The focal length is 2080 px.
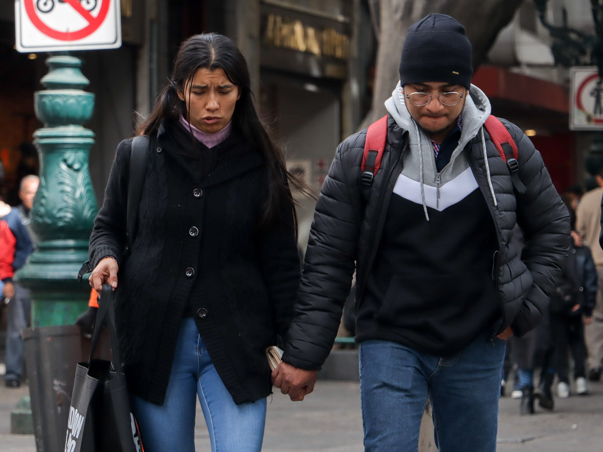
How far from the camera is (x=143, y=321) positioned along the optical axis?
6.69 meters

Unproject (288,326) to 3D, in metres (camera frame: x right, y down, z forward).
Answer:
(-0.04, 0.34, 6.95)

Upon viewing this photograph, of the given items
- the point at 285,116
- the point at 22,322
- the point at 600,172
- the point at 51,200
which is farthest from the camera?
the point at 285,116

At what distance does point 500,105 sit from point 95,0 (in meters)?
29.4

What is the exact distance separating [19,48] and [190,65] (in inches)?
238

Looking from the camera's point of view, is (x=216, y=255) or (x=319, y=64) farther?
(x=319, y=64)

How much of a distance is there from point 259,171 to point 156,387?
2.85ft

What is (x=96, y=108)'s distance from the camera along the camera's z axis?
28.6 m

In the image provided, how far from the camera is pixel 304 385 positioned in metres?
6.89

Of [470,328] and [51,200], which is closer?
[470,328]

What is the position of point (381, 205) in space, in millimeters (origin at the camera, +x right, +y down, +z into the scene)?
(258, -65, 6714)

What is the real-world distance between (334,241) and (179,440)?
2.72ft

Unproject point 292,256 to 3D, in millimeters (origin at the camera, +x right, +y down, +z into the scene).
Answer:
(-30, 103, 7031)

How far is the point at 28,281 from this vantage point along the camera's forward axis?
13.5 meters

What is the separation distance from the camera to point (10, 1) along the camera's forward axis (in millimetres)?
25855

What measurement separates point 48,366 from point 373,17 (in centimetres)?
1217

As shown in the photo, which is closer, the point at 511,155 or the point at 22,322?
the point at 511,155

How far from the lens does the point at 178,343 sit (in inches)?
263

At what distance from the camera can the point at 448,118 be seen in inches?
264

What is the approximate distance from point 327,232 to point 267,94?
26.5m

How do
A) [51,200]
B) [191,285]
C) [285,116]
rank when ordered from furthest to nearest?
1. [285,116]
2. [51,200]
3. [191,285]

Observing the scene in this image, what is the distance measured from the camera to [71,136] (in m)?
13.6

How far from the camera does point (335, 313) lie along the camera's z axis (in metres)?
6.87
